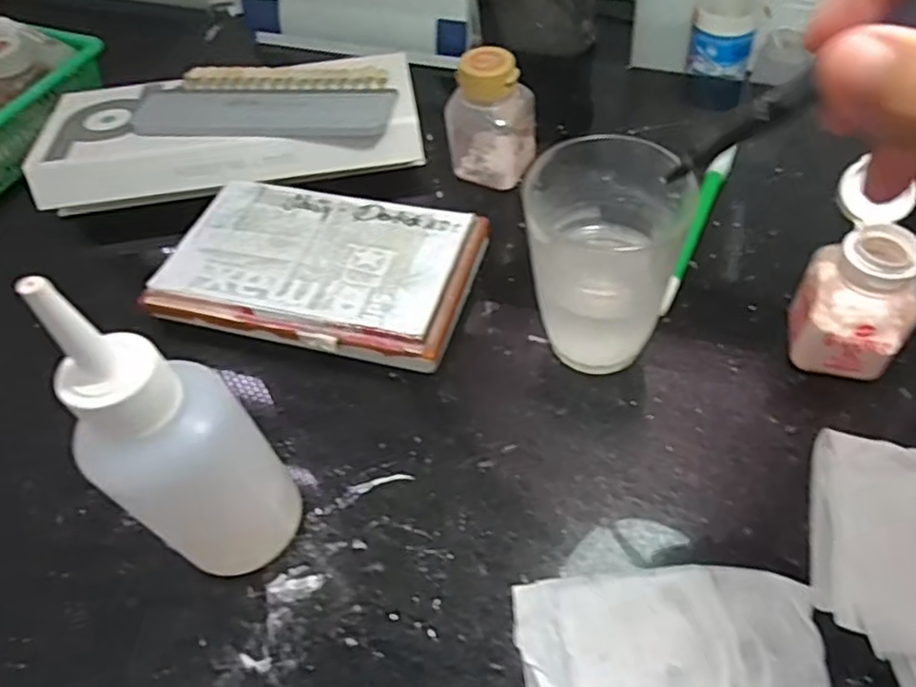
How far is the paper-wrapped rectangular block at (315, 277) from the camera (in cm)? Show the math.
Endpoints: (180, 240), (467, 297)
True span ≈ 15.2 cm
Span in pixels = √((467 − 180)² + (297 − 240)²) = 293 px
Focal length ≈ 670 px
Depth = focal length × true span ÷ span in pixels = 670 × 15.2 ÷ 293 = 34.8 cm
